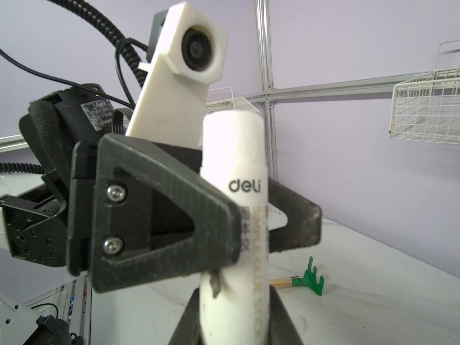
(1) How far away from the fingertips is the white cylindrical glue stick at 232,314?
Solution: 3.9 cm.
